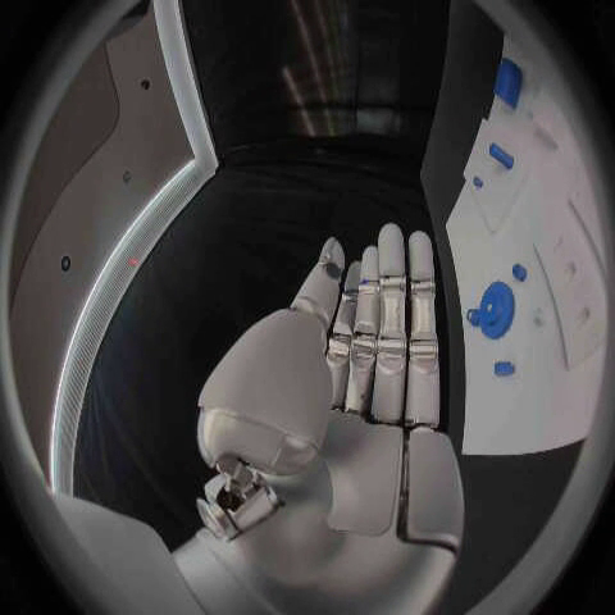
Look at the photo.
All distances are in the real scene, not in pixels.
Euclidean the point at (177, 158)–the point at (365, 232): 162 cm
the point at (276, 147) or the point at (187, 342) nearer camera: the point at (187, 342)
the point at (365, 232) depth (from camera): 96 cm
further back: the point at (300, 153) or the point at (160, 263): the point at (300, 153)
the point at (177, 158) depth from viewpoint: 101 cm
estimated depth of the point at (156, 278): 91 cm
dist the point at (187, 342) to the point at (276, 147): 140 cm
